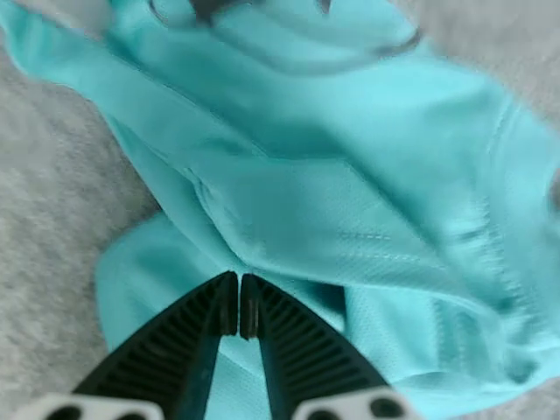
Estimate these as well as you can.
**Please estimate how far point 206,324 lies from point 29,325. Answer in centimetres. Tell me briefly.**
The segment joining point 206,324 and point 29,325 has a length of 10.6 cm.

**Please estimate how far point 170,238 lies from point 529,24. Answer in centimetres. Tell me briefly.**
The segment joining point 170,238 and point 529,24 has a length of 18.4 cm.

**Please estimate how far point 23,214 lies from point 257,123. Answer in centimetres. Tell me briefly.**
The segment joining point 23,214 and point 257,123 has a length of 10.5 cm.

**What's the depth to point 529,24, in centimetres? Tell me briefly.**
Measured from the camera, point 529,24 is 17.9 cm away.

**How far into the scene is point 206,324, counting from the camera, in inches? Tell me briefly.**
From the viewpoint of this photo, point 206,324 is 3.9 in away.

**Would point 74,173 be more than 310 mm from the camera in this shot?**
Nope.

